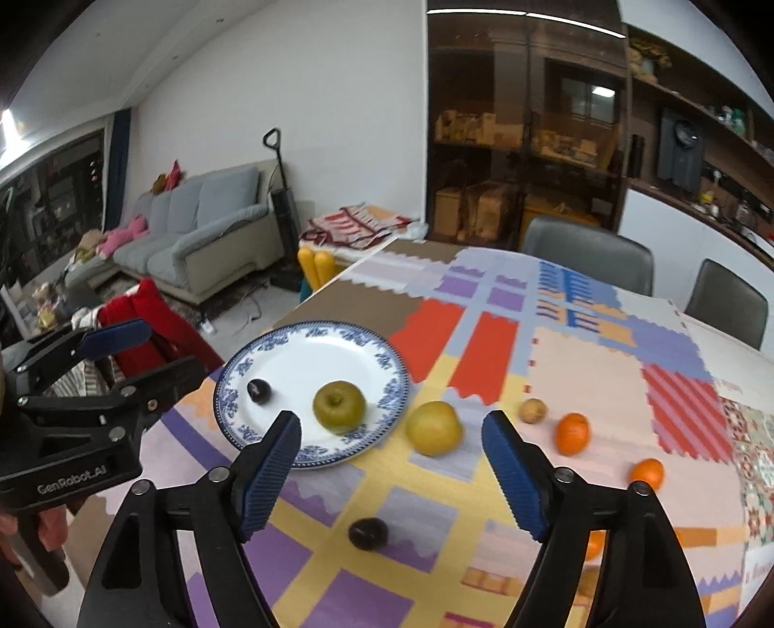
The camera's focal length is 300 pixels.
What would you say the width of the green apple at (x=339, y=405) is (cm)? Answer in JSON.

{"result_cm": 4.7}

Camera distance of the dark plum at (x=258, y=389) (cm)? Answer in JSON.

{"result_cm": 28.3}

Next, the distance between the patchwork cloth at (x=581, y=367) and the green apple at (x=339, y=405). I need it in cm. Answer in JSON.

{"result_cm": 30.8}

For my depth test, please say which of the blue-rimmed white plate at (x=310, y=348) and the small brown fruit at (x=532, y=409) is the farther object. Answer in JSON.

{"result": "blue-rimmed white plate"}

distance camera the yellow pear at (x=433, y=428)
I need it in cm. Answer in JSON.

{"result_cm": 23.2}

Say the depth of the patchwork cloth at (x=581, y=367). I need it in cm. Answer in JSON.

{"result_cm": 33.6}

